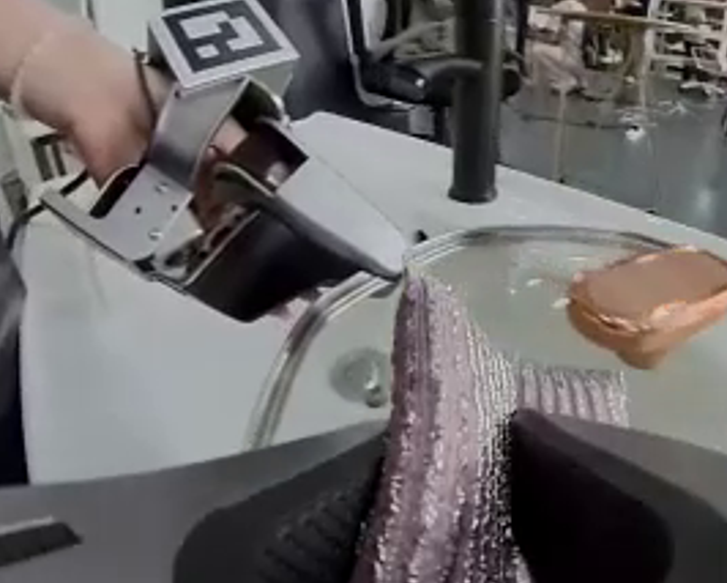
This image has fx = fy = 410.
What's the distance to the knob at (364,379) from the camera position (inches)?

7.9 inches

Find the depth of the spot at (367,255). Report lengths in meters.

0.206 meters

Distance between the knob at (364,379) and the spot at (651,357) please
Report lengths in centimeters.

12.6 centimeters

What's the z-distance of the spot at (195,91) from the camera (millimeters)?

181 millimeters

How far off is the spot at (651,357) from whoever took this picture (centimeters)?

12.2 centimeters

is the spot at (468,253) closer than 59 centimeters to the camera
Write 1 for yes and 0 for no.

1

